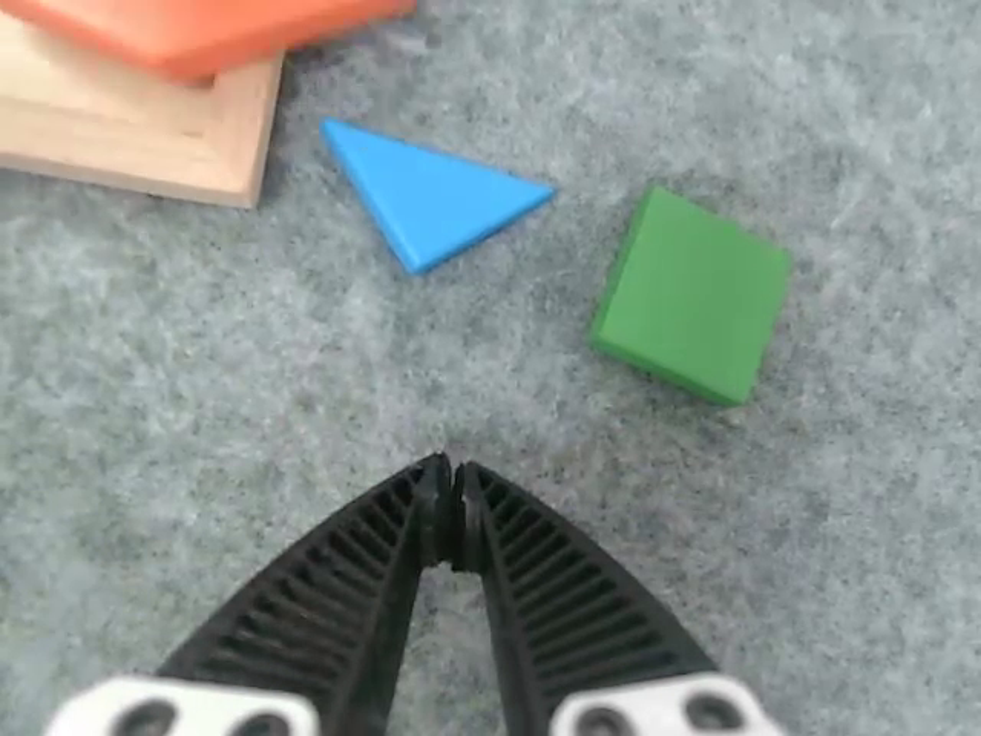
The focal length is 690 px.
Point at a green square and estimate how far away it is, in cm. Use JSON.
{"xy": [696, 287], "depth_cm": 14.3}
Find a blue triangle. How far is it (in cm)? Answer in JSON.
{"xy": [434, 203], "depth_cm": 13.6}
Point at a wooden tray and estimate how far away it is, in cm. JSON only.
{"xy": [83, 118], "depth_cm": 12.7}
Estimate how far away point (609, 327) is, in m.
0.138
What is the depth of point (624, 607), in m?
0.091
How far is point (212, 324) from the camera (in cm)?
13.3
